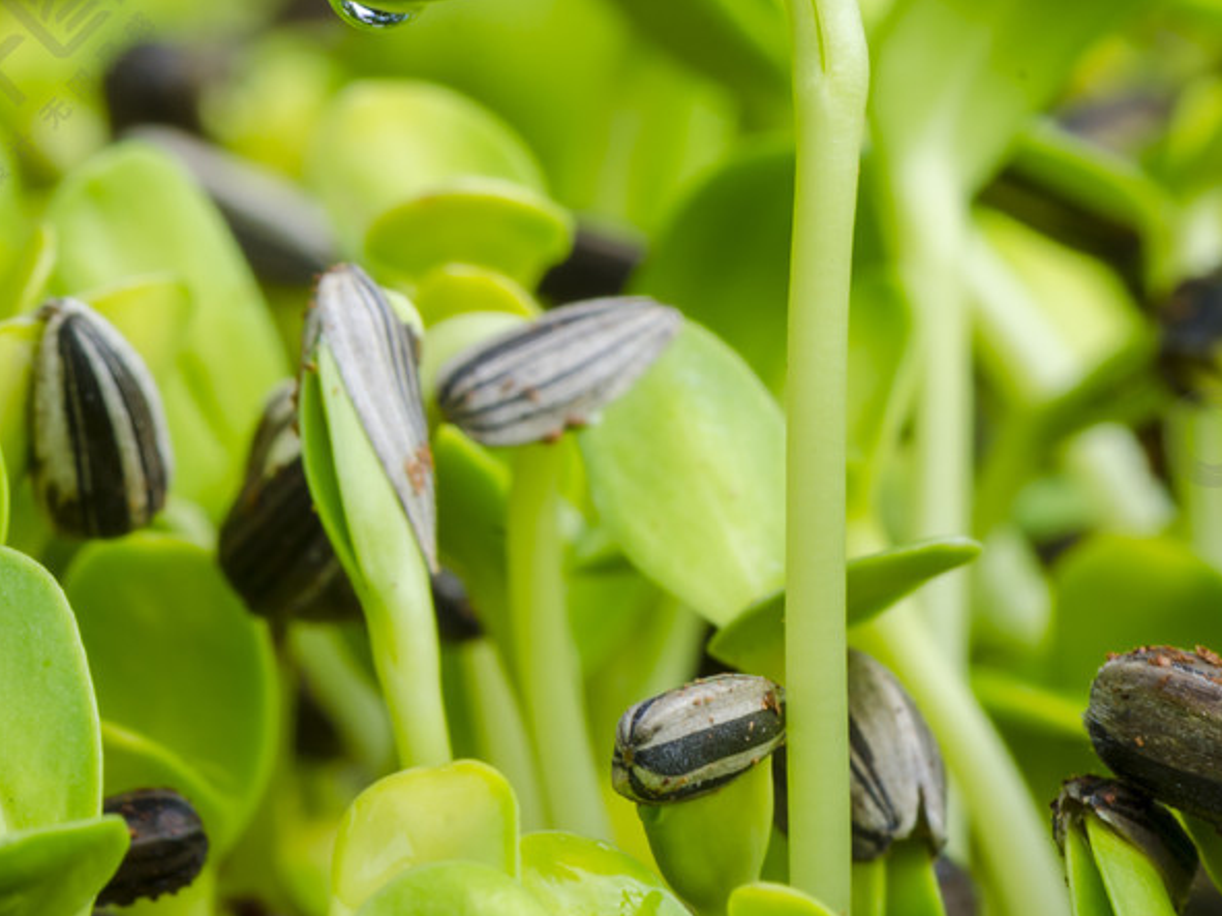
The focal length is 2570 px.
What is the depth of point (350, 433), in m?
0.094
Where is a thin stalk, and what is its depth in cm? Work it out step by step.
Location: (941, 379)
Opposite edges: (929, 149), (958, 670)
Span in the image = √((958 − 929)² + (670 − 149)²) = 522 px
Real span ≈ 2.5 cm
Distance = focal length × real span ÷ span in the image = 2570 × 2.5 ÷ 522 = 12.3 cm
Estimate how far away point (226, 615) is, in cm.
10.6
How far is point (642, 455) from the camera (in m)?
0.104
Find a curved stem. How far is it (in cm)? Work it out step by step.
Location: (548, 642)
Opposite edges: (524, 445), (573, 832)
Span in the image = √((573 − 524)² + (832 − 445)²) = 390 px
Real span ≈ 1.6 cm
Distance = focal length × real span ÷ span in the image = 2570 × 1.6 ÷ 390 = 10.5 cm
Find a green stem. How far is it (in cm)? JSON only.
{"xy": [819, 420], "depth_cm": 9.1}
